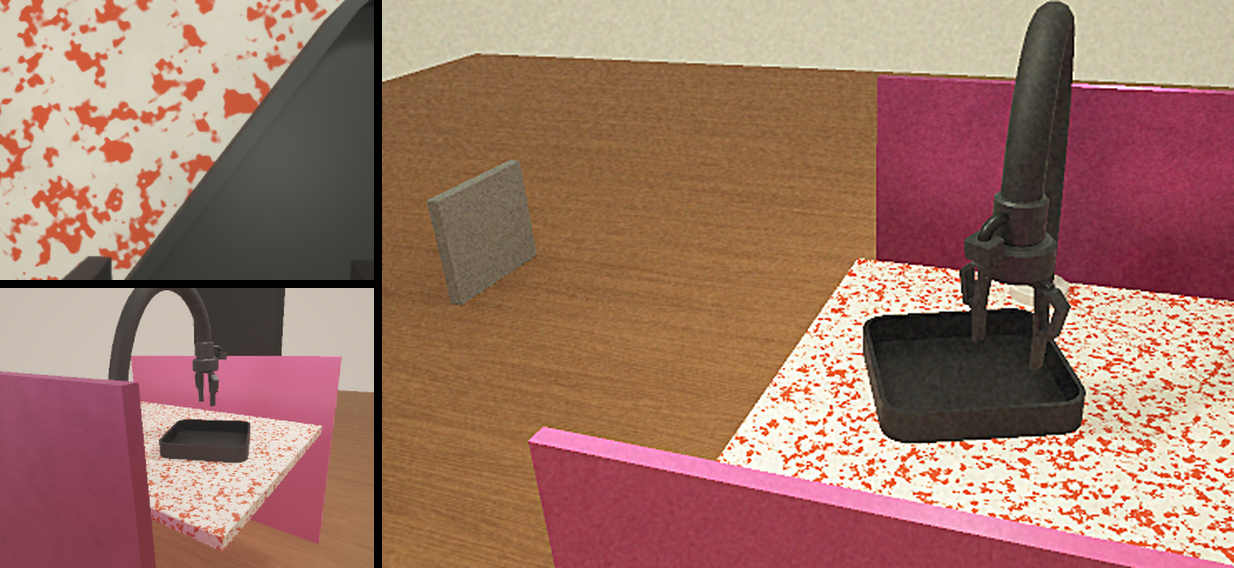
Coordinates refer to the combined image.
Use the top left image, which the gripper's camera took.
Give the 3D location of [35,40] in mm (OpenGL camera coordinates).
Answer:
(-78, 51, -246)

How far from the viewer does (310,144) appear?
233mm

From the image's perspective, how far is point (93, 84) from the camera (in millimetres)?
245

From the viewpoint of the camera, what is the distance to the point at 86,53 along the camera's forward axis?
0.244m

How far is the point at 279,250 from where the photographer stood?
0.238m

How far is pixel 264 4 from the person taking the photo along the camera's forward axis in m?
0.234

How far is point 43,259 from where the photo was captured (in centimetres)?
25.3

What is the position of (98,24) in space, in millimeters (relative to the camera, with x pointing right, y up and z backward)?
(-45, 59, -243)

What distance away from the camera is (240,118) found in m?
0.239

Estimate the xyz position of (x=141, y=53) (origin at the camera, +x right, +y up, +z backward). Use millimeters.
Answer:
(-23, 45, -241)

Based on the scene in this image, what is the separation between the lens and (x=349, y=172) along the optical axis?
23.2 centimetres

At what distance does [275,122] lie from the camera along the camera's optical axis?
0.234 meters

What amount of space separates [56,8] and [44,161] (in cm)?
8.0
